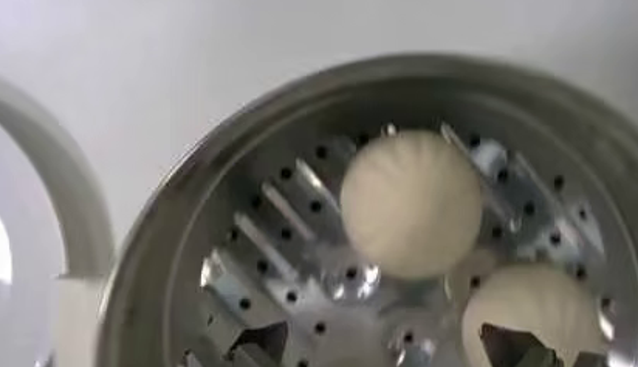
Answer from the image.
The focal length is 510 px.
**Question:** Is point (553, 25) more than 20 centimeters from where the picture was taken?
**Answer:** Yes.

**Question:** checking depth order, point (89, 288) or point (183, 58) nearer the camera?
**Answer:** Point (89, 288).

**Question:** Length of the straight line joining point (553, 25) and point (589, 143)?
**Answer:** 21.3 centimeters.

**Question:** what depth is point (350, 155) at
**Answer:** 28.5 centimeters.

